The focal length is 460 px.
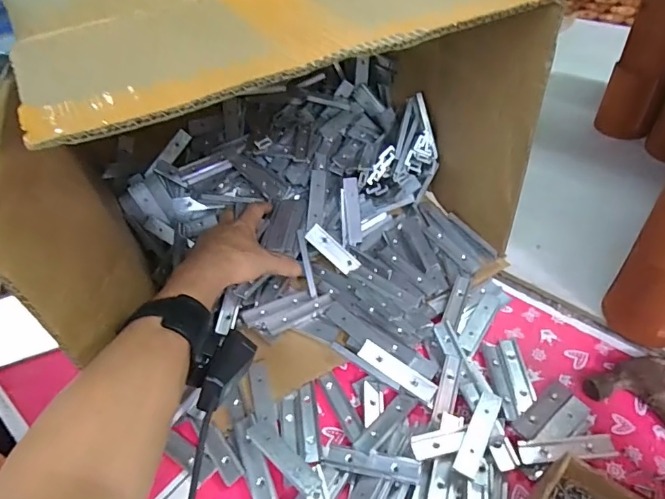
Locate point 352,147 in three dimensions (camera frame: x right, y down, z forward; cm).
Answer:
(2.6, -13.5, 60.9)

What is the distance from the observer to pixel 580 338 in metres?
0.471

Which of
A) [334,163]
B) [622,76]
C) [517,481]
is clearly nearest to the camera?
[517,481]

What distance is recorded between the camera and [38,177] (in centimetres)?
28.7

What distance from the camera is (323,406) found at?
437 millimetres

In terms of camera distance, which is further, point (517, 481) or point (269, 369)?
point (269, 369)

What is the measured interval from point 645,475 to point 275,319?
354mm

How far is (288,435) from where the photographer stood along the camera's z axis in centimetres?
41.5

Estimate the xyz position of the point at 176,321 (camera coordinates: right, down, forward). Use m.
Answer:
(-0.119, 0.055, 0.350)

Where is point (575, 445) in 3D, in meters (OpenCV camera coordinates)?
(0.206, 0.166, 0.388)

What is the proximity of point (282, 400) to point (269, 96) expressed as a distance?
40.2 centimetres

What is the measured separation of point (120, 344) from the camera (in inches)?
12.31

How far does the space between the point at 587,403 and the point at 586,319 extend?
0.102 m

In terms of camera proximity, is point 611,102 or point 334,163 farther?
point 611,102

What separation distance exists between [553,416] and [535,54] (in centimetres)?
30.8

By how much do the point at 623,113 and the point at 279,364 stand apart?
612 millimetres

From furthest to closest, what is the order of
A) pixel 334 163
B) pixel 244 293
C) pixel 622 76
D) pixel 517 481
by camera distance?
pixel 622 76
pixel 334 163
pixel 244 293
pixel 517 481

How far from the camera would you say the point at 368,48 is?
27.4 centimetres

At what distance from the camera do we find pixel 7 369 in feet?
1.607

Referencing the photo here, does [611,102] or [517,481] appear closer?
[517,481]

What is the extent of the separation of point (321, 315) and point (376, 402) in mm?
113

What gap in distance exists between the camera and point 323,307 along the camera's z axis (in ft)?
1.638

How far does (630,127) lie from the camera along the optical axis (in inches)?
26.63
